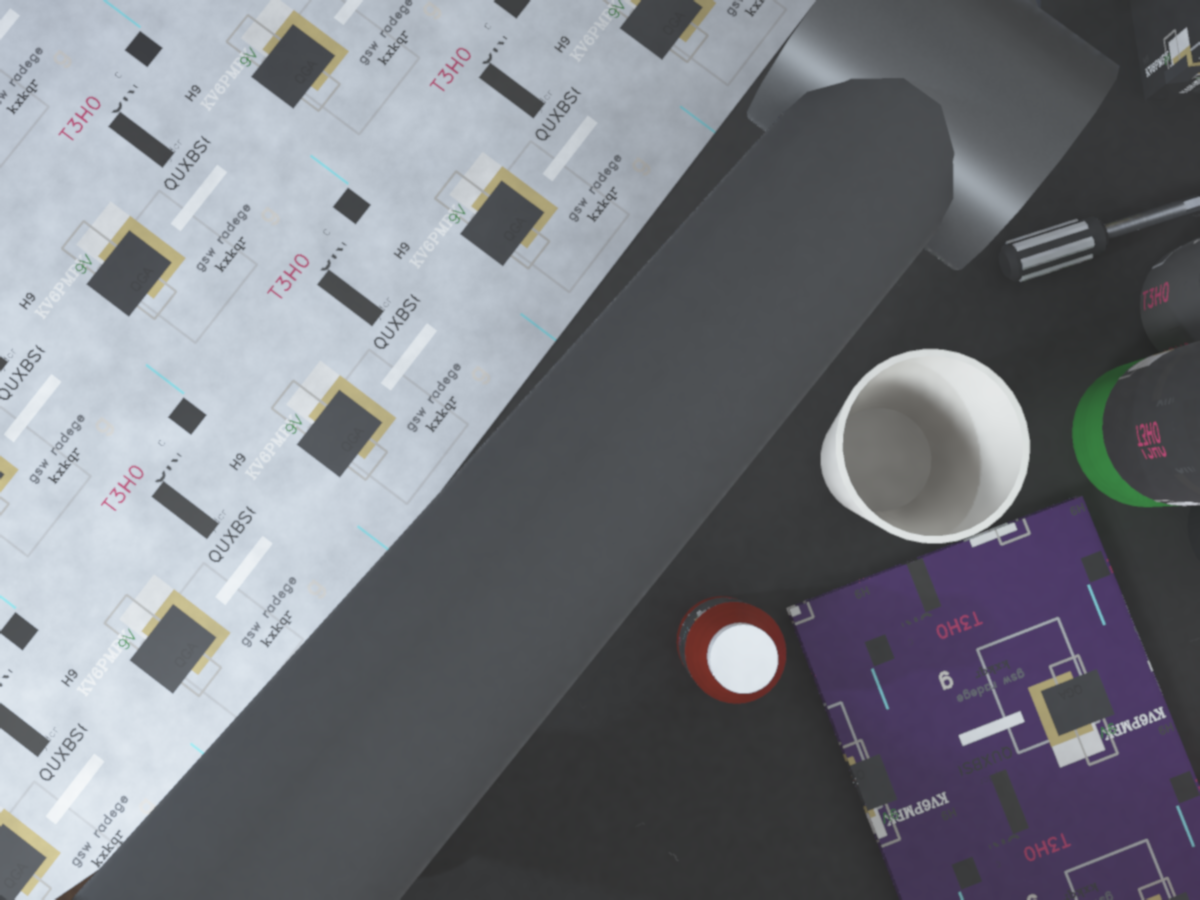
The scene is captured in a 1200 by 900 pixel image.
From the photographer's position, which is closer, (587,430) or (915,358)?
(587,430)

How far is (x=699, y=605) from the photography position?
66.1 cm

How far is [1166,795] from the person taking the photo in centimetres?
66.2

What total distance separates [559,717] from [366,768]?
0.41 meters

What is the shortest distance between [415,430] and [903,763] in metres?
0.77

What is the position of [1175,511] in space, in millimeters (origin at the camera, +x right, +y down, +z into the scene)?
(301, 32, 684)

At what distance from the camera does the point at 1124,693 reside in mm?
665

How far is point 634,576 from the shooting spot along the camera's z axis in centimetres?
30.7

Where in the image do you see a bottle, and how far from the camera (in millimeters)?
(731, 649), 581 millimeters

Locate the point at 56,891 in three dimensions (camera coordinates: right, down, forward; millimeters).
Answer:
(-539, 438, 1298)

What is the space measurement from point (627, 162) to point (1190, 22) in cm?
76.3

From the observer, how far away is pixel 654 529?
0.31 metres

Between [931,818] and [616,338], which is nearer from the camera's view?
[616,338]

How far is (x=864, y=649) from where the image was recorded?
0.67 m

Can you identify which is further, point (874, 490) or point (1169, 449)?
point (874, 490)

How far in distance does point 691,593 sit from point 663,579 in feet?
0.05

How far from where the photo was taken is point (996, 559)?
669 millimetres

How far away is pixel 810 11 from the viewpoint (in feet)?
1.14
